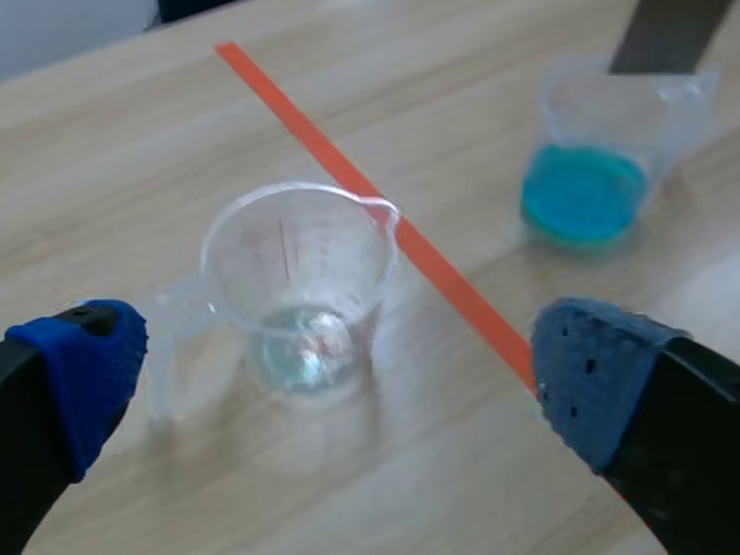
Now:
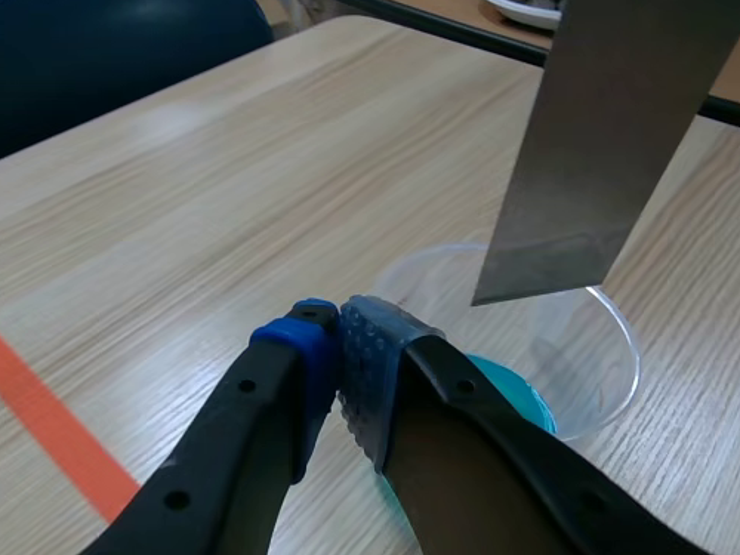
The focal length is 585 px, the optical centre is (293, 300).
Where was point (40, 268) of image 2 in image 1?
[311, 63]
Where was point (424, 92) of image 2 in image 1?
out of view
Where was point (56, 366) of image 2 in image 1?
[324, 119]
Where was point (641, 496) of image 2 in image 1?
[696, 253]
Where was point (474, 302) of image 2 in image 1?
[611, 70]
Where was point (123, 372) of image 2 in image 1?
[365, 130]
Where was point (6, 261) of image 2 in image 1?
[288, 55]
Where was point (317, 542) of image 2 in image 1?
[476, 232]
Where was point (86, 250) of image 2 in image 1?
[342, 56]
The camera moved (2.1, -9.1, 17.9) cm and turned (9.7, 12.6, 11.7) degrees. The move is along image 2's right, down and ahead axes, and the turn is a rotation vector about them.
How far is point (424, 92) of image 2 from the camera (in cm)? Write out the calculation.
In image 1: out of view, so can't triangulate
Depth by eye ≈ 51.6 cm
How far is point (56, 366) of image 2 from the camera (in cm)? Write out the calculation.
In image 1: (324, 119)
Lens distortion: small
Without the rotation = (324, 119) rotated by (-9.7, -12.6, -11.7) degrees = (169, 231)
Parallax in y = 231 − 366 = -135 px
Pixels from centre = 231 − 300 = -69 px
Depth = (focal length × move down − pixels from centre × move ahead) / parallax = (585 × (-9.1) − (-69) × 17.9) / (-135) = (-5323.5 − (-1235.1)) / (-135) = -4088.4 / (-135) = 30.3 cm
